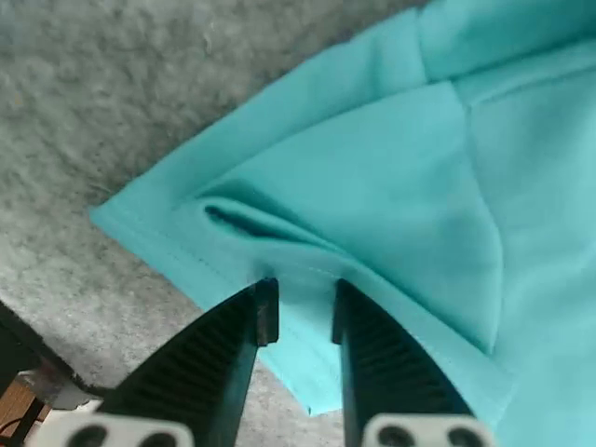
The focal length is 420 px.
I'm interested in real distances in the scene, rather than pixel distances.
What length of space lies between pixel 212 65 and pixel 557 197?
8.4cm

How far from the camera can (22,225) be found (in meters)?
0.13

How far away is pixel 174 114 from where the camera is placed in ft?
0.33

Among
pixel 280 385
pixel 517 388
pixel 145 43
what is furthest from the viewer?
pixel 280 385

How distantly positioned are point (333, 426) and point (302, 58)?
0.17 m

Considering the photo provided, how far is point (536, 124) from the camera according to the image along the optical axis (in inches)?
3.47

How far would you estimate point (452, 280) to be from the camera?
12.2 cm

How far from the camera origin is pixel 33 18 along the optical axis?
8.8 centimetres

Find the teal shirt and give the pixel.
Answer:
(372,158)

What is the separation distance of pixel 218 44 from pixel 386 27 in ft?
0.11

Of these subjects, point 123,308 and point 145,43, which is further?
point 123,308

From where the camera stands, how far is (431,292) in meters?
0.13

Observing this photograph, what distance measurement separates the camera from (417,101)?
0.09 m

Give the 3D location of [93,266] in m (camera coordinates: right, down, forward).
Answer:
(-0.072, 0.014, 0.143)

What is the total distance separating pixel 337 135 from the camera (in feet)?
0.32

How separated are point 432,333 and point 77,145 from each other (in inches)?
4.57

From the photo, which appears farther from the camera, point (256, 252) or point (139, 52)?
point (256, 252)

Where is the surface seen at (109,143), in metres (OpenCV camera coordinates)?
(-0.050, -0.021, 0.108)
